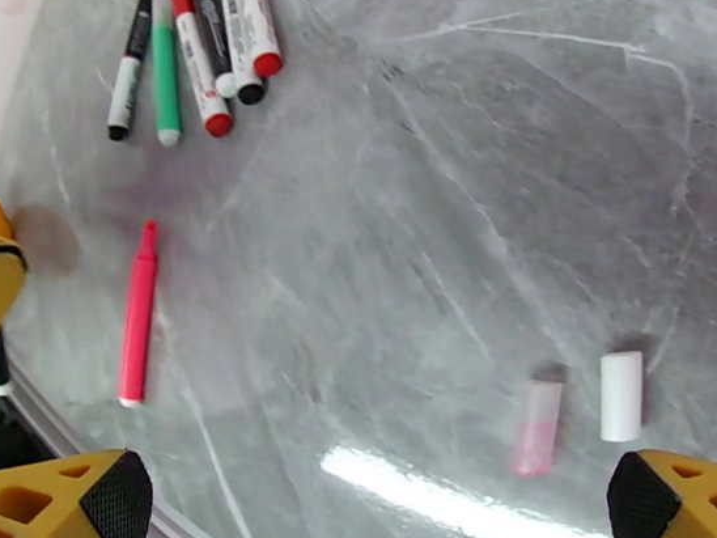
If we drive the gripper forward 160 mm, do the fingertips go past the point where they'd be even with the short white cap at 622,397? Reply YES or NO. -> YES.
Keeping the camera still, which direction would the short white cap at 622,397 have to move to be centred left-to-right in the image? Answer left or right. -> Left.
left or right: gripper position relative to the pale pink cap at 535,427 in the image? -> Left.
